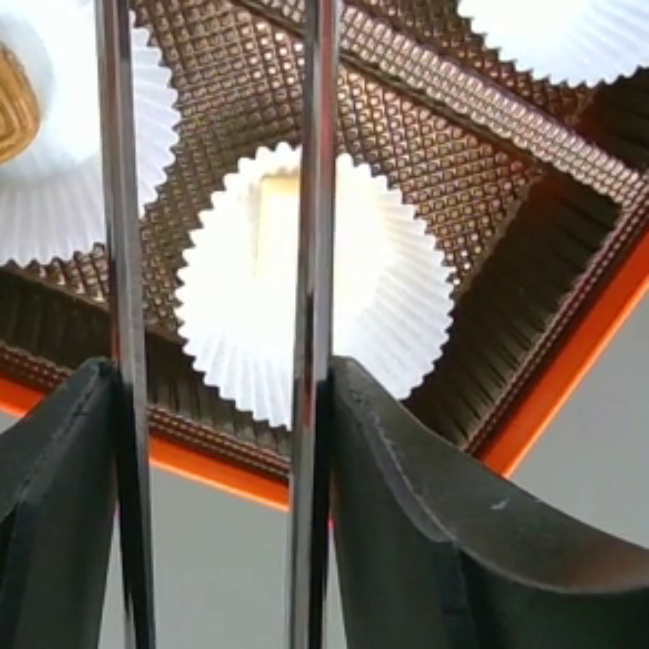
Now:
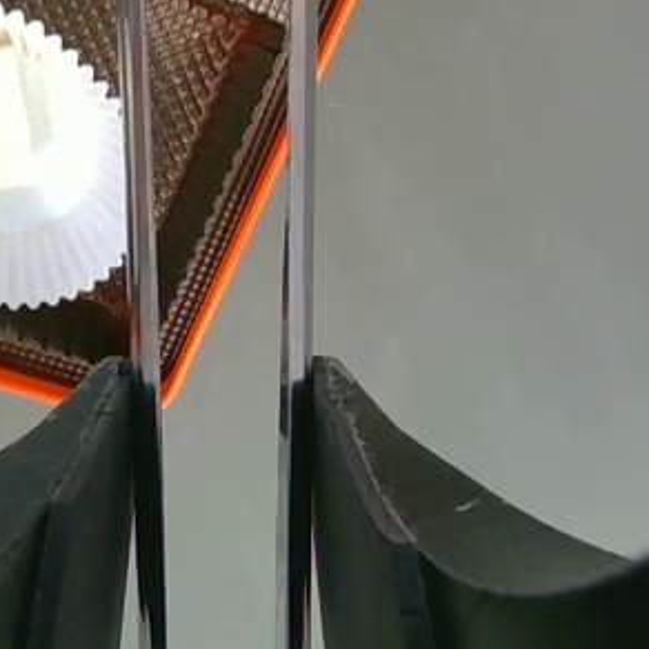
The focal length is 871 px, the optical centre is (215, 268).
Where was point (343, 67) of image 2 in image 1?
hidden
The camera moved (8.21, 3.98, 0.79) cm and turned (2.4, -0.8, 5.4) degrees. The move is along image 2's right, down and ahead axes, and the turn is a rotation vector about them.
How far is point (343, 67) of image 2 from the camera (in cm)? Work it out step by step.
In image 1: hidden, so can't triangulate
Estimated depth ≈ 25.1 cm
